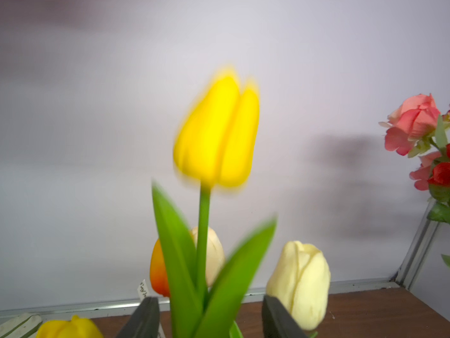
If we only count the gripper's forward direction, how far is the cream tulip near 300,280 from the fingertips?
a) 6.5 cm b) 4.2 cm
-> b)
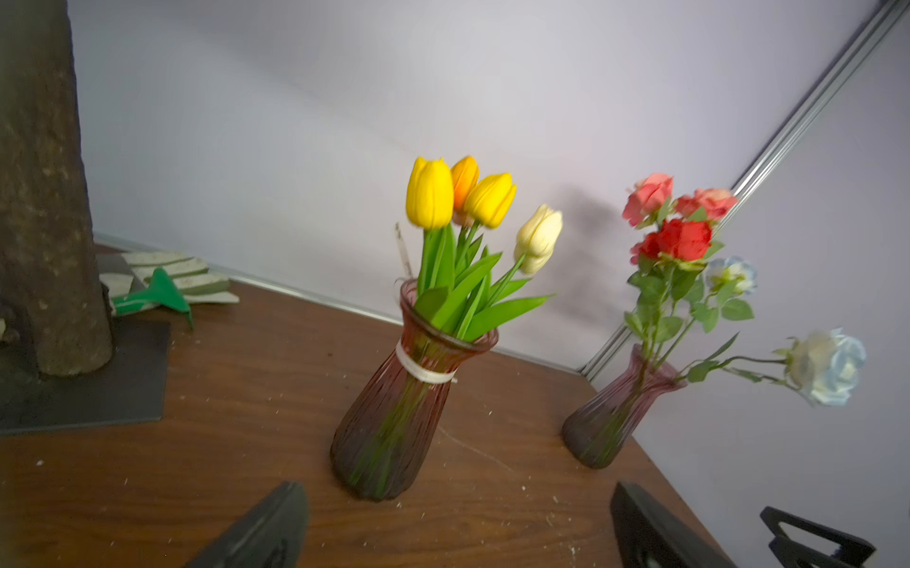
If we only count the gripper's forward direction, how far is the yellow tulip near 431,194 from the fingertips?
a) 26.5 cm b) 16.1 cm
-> b)
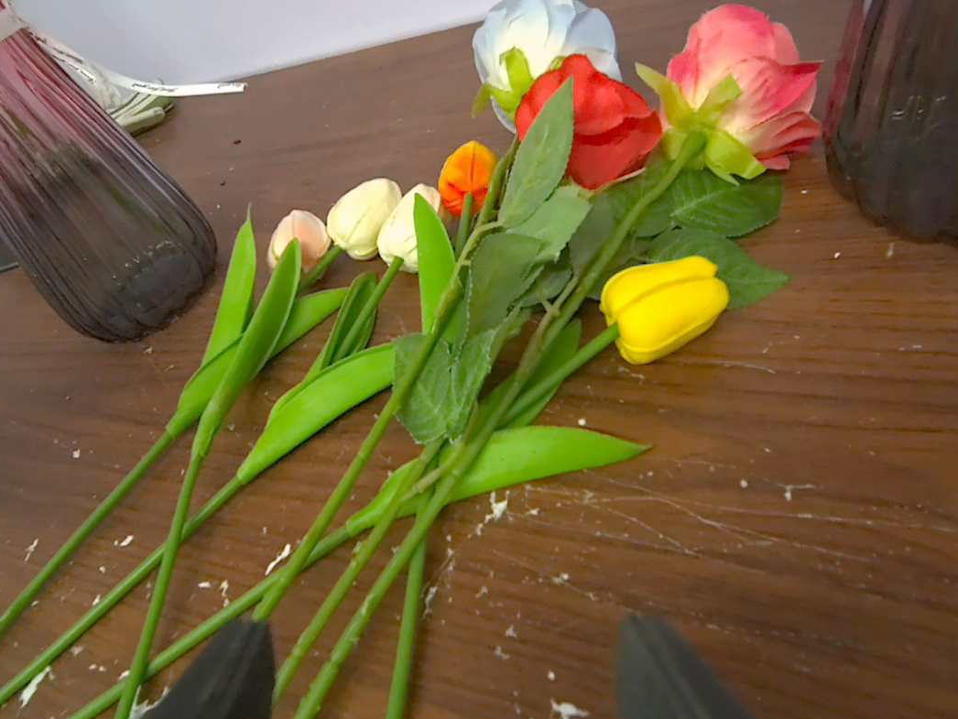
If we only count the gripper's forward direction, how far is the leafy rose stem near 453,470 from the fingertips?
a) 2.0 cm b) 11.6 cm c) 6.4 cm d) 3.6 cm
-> b)
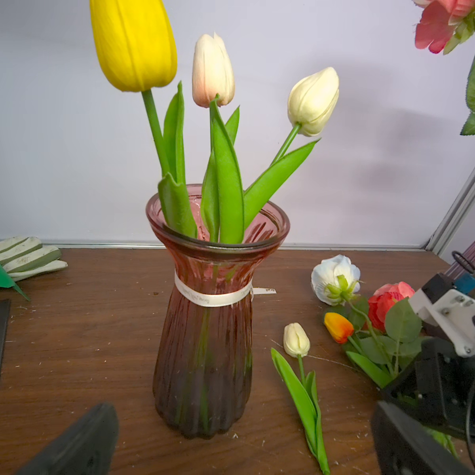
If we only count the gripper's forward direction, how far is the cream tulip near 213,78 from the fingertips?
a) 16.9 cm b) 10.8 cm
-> a)
